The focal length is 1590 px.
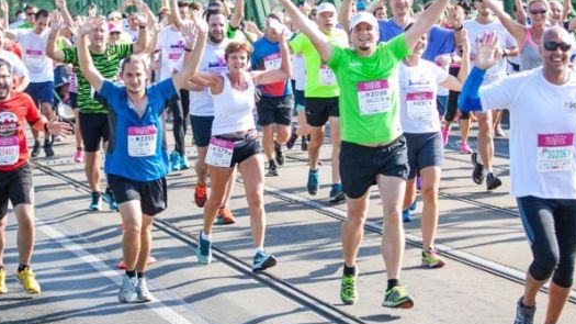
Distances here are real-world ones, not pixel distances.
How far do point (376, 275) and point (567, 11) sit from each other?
19.8 feet

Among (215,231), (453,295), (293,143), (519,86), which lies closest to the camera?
(519,86)

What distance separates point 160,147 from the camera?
33.7 feet

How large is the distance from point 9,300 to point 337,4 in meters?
12.0

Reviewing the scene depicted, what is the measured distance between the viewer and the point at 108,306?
9.92m

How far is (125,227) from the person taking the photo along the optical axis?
987 cm

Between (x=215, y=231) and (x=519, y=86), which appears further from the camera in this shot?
(x=215, y=231)

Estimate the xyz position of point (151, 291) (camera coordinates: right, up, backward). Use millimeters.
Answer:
(-887, -845, -10339)

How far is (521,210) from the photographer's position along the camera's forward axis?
325 inches

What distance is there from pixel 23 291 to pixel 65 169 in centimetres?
762

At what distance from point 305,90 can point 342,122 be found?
17.3ft

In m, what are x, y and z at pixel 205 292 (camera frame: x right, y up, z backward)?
(-0.53, -0.84, -10.20)

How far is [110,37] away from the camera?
47.7 ft

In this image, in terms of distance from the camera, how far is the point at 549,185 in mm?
8171

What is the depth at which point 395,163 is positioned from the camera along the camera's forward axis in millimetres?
9435

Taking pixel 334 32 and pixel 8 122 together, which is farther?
pixel 334 32

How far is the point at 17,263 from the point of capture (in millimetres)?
11807

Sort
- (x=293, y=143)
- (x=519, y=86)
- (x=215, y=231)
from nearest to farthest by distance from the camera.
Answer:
(x=519, y=86) < (x=215, y=231) < (x=293, y=143)

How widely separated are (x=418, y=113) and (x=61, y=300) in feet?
8.95

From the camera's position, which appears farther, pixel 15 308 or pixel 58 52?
pixel 58 52

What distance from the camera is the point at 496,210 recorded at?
13.3m

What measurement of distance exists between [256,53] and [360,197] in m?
5.46

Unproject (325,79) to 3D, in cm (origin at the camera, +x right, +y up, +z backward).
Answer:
(34, 76, -1466)
